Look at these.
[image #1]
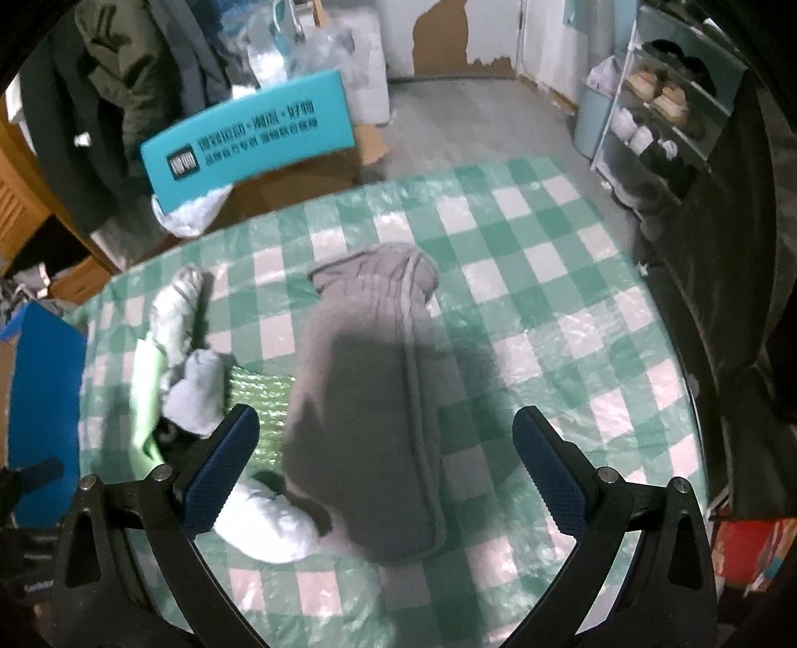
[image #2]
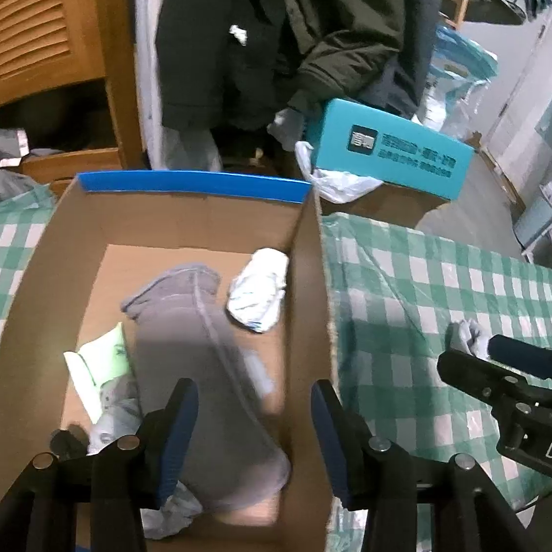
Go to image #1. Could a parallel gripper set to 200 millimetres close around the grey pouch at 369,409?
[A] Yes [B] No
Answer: A
